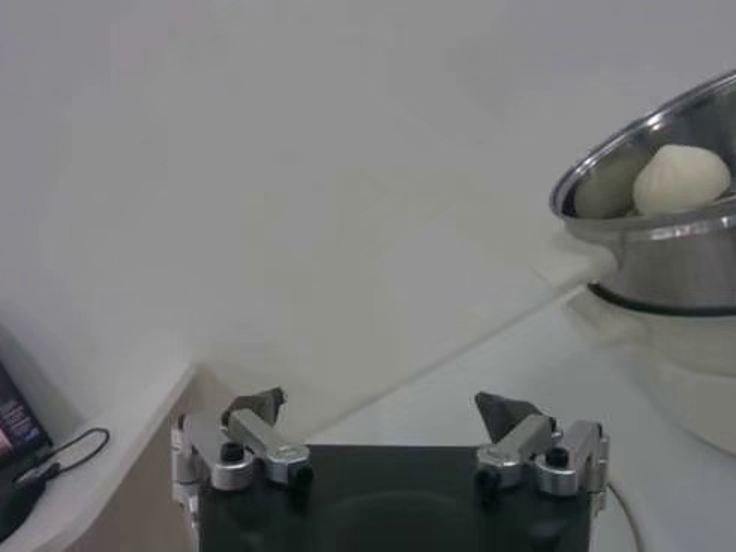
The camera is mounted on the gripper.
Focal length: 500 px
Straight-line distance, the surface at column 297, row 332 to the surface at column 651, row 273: 517 mm.
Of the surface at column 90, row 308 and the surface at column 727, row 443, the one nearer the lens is the surface at column 727, row 443.
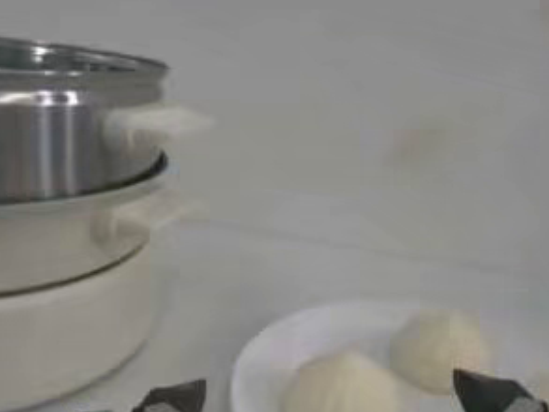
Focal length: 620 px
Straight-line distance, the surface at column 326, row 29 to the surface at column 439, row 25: 126 mm.
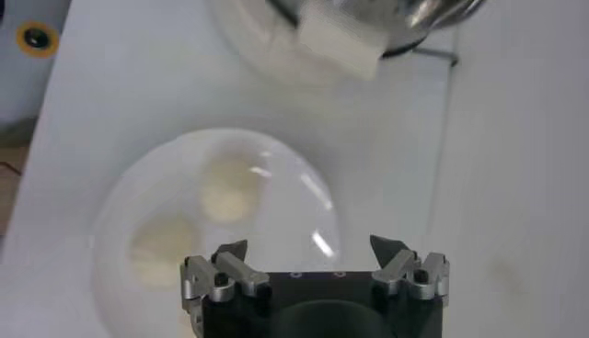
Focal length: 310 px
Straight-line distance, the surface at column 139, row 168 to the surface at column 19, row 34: 699 mm.
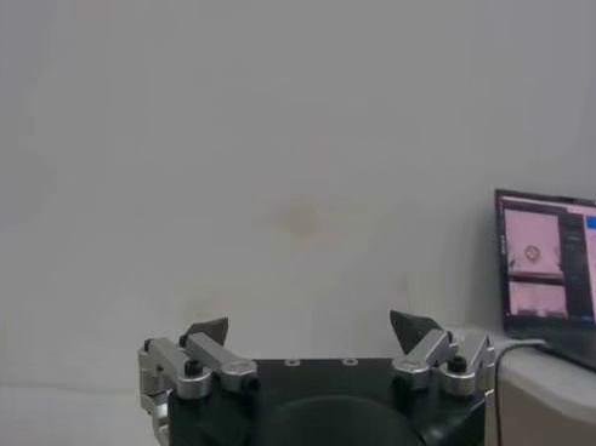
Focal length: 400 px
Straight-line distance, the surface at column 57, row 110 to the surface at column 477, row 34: 754 mm.
